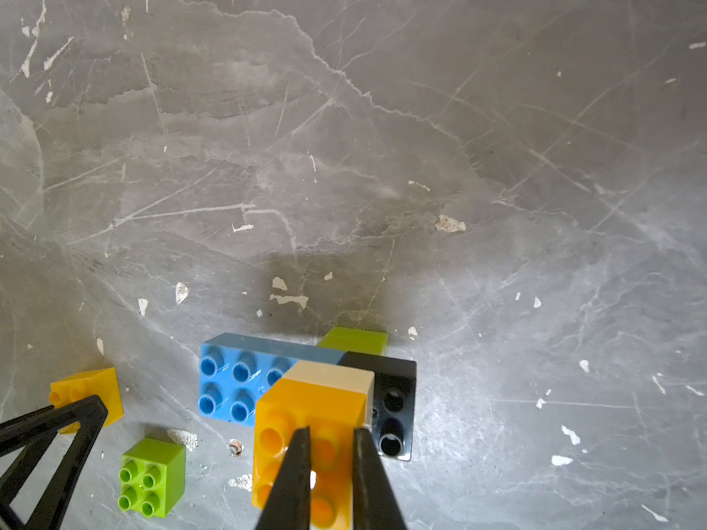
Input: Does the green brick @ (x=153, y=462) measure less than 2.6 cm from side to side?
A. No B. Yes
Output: A.
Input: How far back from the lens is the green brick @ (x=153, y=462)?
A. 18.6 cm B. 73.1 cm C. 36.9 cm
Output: A.
